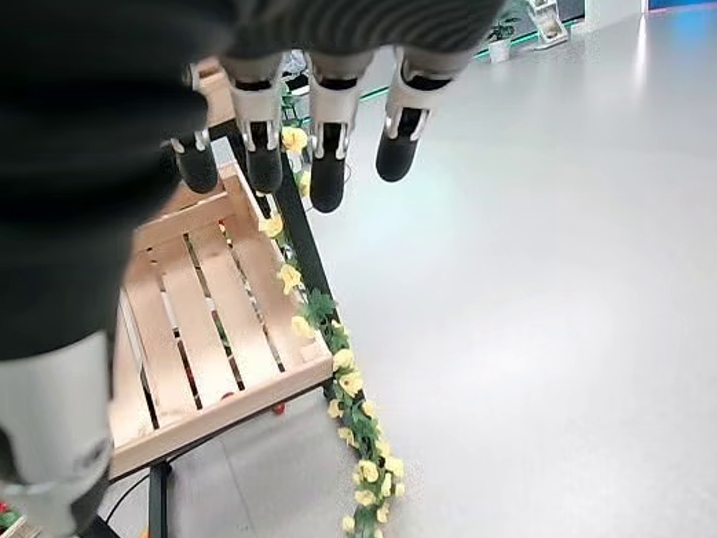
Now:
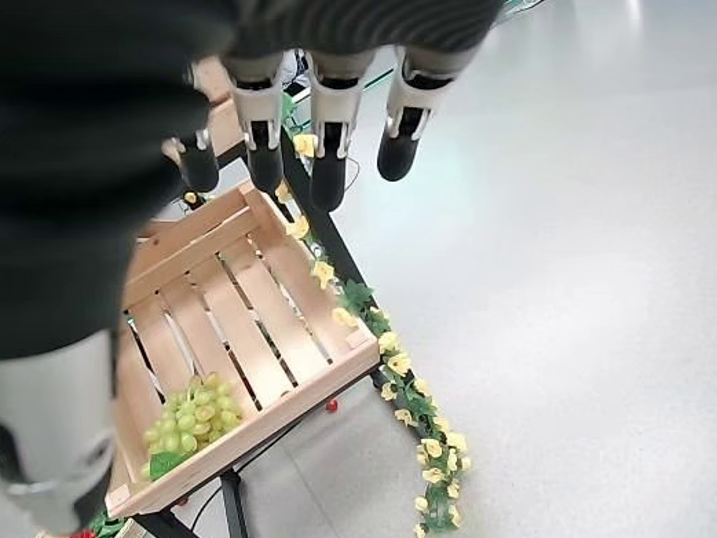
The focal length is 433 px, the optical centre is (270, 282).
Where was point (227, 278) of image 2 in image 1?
[190, 262]
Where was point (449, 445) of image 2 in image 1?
[386, 469]
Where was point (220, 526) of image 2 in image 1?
[140, 516]
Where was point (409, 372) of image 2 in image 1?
[359, 392]
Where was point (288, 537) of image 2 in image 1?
[208, 537]
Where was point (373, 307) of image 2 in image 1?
[335, 321]
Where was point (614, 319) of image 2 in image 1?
[568, 370]
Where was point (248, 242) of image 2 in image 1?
[220, 229]
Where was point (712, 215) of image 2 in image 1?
[680, 284]
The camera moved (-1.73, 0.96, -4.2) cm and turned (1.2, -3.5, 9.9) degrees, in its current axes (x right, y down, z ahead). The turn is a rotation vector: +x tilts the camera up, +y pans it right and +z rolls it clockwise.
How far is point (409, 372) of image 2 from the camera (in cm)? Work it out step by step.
Match in image 1: (359, 392)
Lens distortion: small
Corrected for the turn = (359, 392) rotated by (-1.2, 3.5, -9.9) degrees = (406, 384)
Parallax in y = 384 − 372 = 12 px
Pixels from centre = 384 − 282 = 102 px
Depth = (focal length × move down − pixels from centre × move ahead) ÷ parallax = (433 × 0.96 − 102 × (-4.2)) ÷ 12 = (415.68 − (-428.4)) ÷ 12 = 844.08 ÷ 12 = 70.3 cm
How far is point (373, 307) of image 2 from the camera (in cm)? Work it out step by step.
Match in image 1: (335, 321)
Lens distortion: small
Corrected for the turn = (335, 321) rotated by (-1.2, 3.5, -9.9) degrees = (369, 316)
Parallax in y = 316 − 307 = 9 px, too small to triangulate
Estimated depth ≈ 67.9 cm
